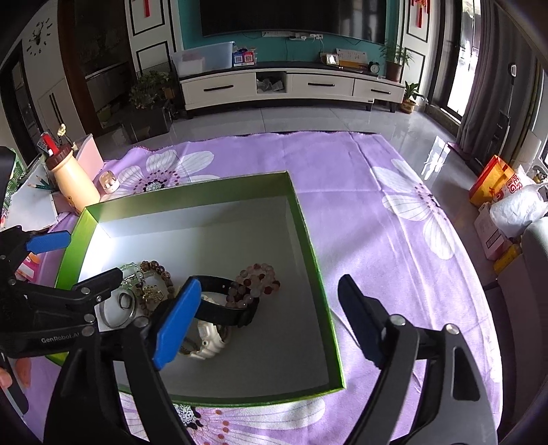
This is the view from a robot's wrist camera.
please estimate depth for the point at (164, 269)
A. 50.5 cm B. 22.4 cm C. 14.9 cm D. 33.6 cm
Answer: B
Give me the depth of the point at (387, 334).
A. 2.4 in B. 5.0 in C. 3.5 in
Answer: A
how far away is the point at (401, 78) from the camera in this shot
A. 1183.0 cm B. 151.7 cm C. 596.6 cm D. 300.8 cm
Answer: B
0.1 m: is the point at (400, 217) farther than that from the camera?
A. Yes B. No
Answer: A
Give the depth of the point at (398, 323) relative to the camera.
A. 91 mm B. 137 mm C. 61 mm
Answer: C
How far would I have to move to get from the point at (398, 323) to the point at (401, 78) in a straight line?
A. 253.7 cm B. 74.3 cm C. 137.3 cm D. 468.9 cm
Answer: A
